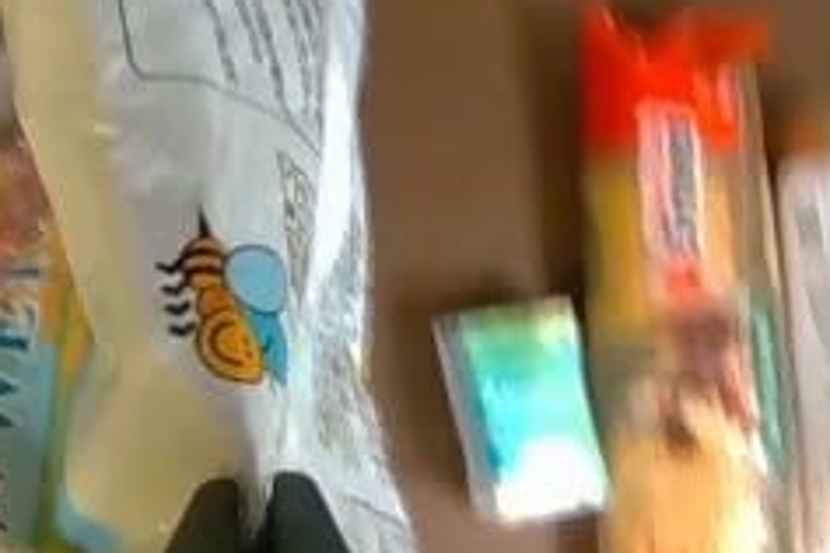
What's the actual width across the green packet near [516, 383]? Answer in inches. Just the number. 2.0
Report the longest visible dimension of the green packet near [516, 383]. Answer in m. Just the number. 0.080
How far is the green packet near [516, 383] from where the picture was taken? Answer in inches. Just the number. 17.3
